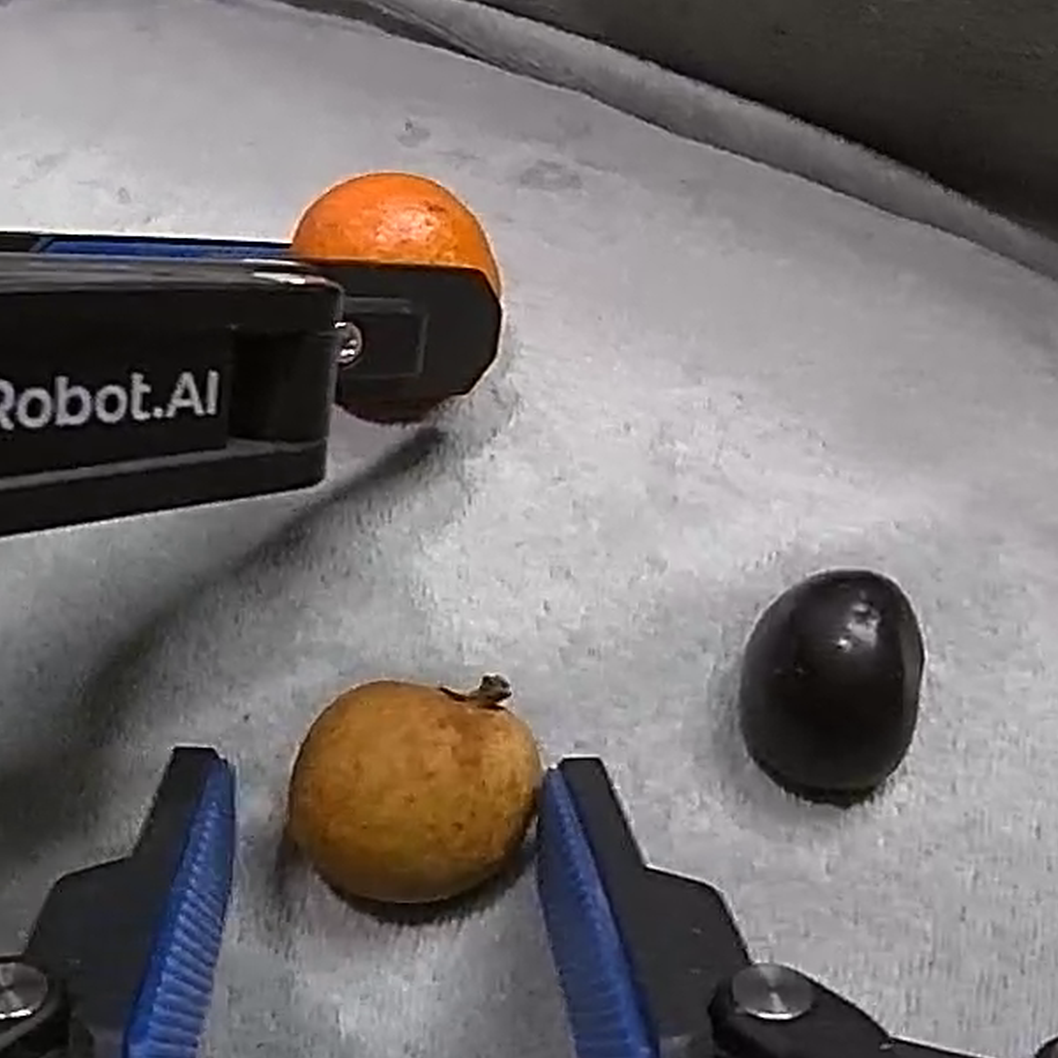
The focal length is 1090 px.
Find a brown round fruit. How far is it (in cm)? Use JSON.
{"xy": [411, 785], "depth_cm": 11.5}
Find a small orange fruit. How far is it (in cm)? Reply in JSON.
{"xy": [390, 212], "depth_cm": 16.2}
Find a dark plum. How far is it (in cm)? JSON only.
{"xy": [831, 665], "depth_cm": 11.7}
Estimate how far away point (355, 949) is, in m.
0.124
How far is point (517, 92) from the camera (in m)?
0.233
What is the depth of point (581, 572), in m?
0.152
